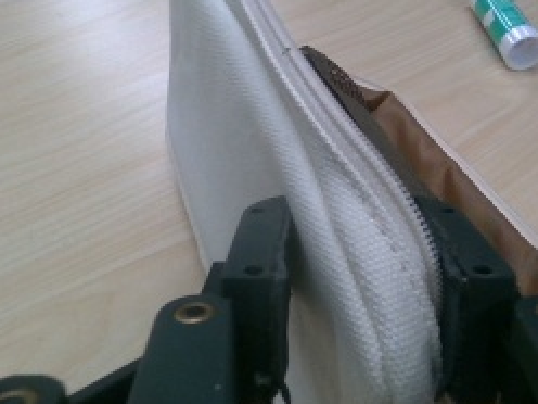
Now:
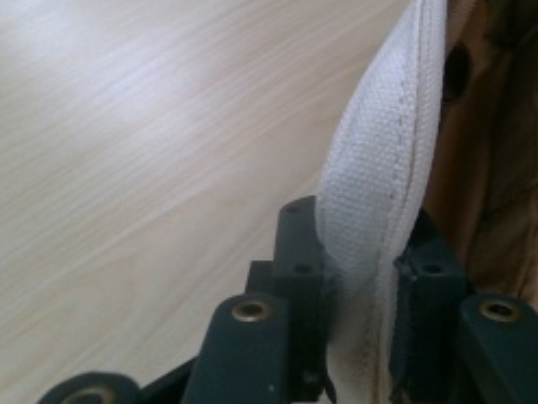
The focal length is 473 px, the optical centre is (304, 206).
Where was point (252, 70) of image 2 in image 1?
hidden
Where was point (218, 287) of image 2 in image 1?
hidden
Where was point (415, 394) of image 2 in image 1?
on the gripper
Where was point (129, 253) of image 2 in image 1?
[110, 288]
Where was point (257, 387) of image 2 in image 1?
on the gripper
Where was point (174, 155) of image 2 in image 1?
[175, 195]
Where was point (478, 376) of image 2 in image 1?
on the gripper
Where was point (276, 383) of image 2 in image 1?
on the gripper
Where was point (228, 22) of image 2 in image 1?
hidden
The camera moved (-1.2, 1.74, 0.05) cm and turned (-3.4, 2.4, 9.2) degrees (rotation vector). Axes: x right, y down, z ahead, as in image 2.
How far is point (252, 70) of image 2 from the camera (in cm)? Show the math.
In image 1: hidden, so can't triangulate
Depth by eye ≈ 27.9 cm
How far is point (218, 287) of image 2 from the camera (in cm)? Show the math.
In image 1: hidden, so can't triangulate
Depth by eye ≈ 19.1 cm
